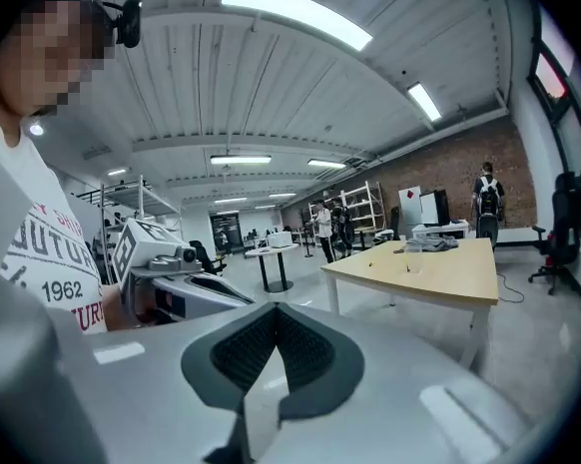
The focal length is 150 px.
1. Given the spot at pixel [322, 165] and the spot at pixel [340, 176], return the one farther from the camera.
the spot at pixel [340, 176]
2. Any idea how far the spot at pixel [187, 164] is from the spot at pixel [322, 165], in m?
roughly 3.42 m
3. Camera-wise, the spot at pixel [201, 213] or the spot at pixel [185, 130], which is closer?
the spot at pixel [185, 130]
